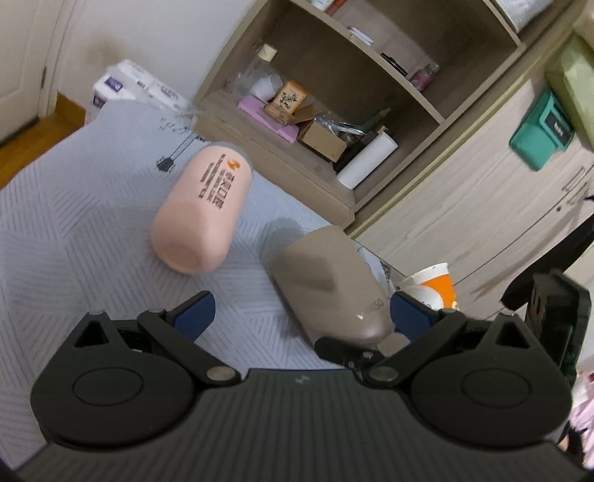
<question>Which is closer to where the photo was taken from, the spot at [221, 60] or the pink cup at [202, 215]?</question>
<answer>pink cup at [202, 215]</answer>
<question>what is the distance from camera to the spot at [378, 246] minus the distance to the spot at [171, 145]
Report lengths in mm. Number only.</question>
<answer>421</answer>
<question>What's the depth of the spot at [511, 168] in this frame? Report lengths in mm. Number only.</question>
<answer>503</answer>
